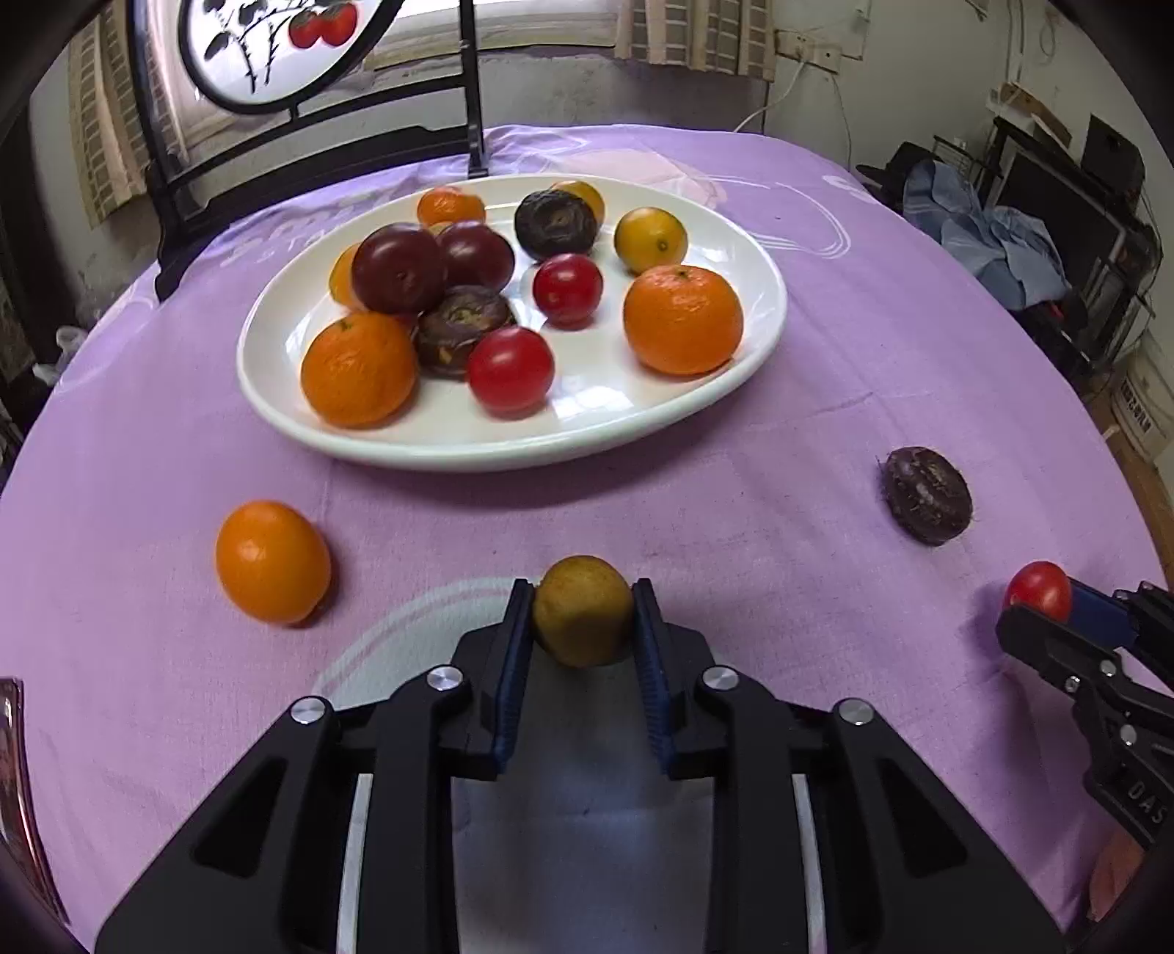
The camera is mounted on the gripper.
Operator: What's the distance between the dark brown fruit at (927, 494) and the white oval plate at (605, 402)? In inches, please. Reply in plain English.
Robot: Between the dark brown fruit at (927, 494) and the white oval plate at (605, 402), the distance is 4.9 inches.
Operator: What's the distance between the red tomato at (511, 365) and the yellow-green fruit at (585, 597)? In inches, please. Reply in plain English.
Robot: Between the red tomato at (511, 365) and the yellow-green fruit at (585, 597), the distance is 3.1 inches.
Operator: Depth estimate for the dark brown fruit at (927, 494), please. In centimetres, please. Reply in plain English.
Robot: The range from the camera to the dark brown fruit at (927, 494) is 12.7 centimetres.
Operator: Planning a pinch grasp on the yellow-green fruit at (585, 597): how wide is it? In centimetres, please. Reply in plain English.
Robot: Measured across, the yellow-green fruit at (585, 597) comes to 2.4 centimetres.
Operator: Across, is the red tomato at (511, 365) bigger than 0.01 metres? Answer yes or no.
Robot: yes
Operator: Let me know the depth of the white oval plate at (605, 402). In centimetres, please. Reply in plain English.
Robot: From the viewpoint of this photo, the white oval plate at (605, 402) is 16.1 centimetres away.
